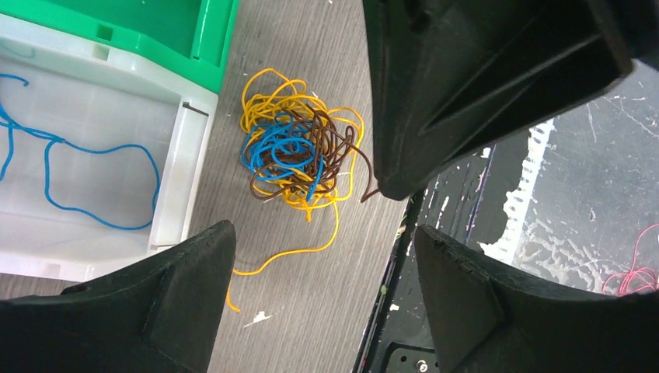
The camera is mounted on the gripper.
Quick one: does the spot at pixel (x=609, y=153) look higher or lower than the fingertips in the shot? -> higher
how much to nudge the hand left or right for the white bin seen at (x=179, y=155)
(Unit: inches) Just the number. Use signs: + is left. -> 3.7
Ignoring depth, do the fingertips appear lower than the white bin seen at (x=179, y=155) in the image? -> yes
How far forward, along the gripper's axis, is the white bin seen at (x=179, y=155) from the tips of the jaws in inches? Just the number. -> 2.8
